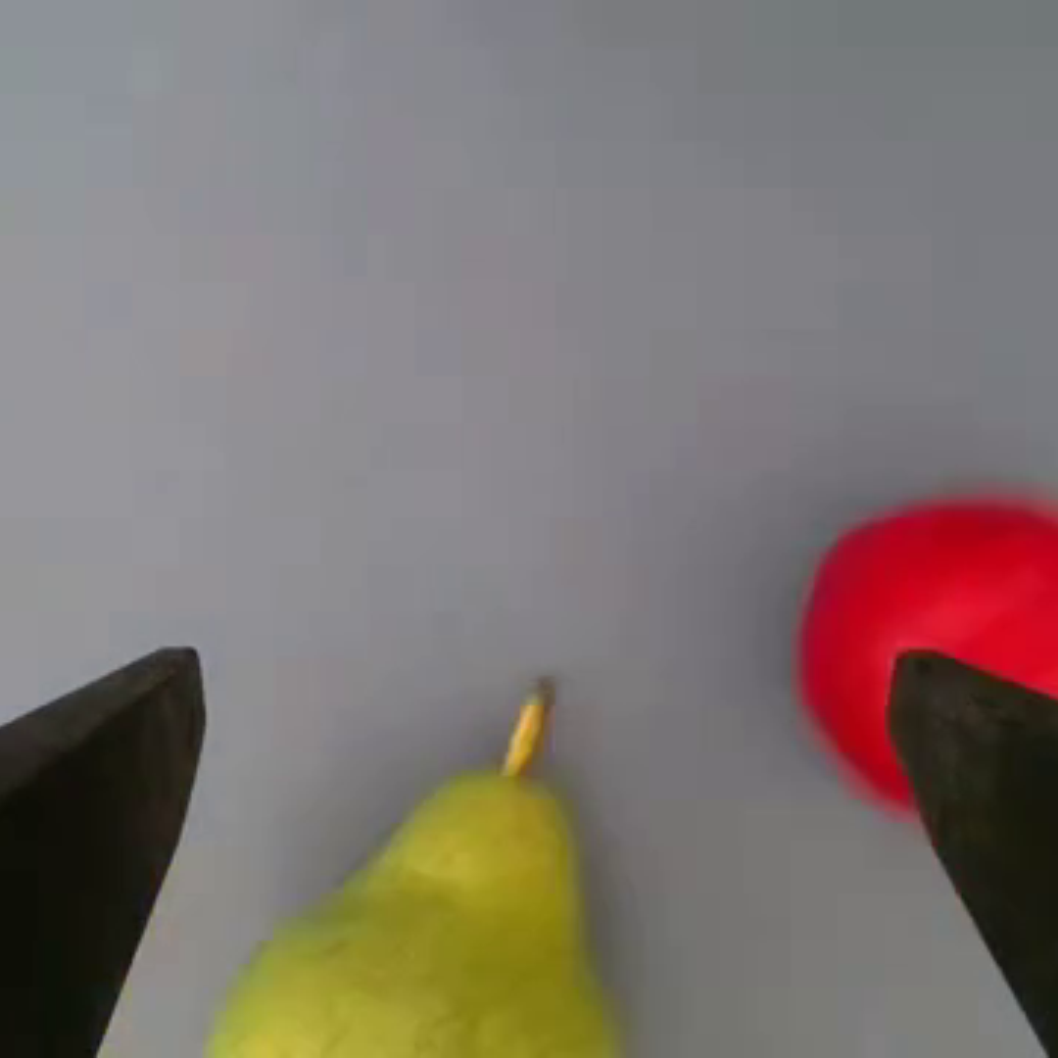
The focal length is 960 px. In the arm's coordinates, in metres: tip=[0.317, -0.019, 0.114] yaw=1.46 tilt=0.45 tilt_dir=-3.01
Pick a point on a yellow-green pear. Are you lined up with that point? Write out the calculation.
Yellow-green pear: pixel (439, 918)
Going straight down, the gripper lands at: (571, 660)
Error right in the picture ≈ -0.025 m
Error up in the picture ≈ -0.047 m
Picture right, in the arm's axes = (cos(yaw), sin(yaw)) = (cos(1.46), sin(1.46)) = (0.111, 0.994)
Picture up, in the arm's axes = (-sin(yaw), cos(yaw)) = (-0.994, 0.111)
Move = error right · picture right + error up · picture up = -0.025 · (0.111, 0.994) + (-0.047) · (-0.994, 0.111) = (0.044, -0.030) m
Target = tip + move = (0.317, -0.019) + (0.044, -0.030) = (0.361, -0.049) m
Distance to move = √(0.044² + (-0.030)²) = 0.053 m
Lined up (within 0.02 m)? 0.053 ≥ 0.02, so no
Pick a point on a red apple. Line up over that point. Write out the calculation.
Red apple: pixel (983, 639)
Going straight down, the gripper lands at: (571, 660)
Error right in the picture ≈ 0.071 m
Error up in the picture ≈ 0.007 m
Picture right, in the arm's axes = (cos(yaw), sin(yaw)) = (cos(1.46), sin(1.46)) = (0.111, 0.994)
Picture up, in the arm's axes = (-sin(yaw), cos(yaw)) = (-0.994, 0.111)
Move = error right · picture right + error up · picture up = 0.071 · (0.111, 0.994) + 0.007 · (-0.994, 0.111) = (0.001, 0.071) m
Target = tip + move = (0.317, -0.019) + (0.001, 0.071) = (0.318, 0.052) m
Distance to move = √(0.001² + 0.071²) = 0.071 m
Lined up before the move (within 0.02 m)? 0.071 ≥ 0.02, so no
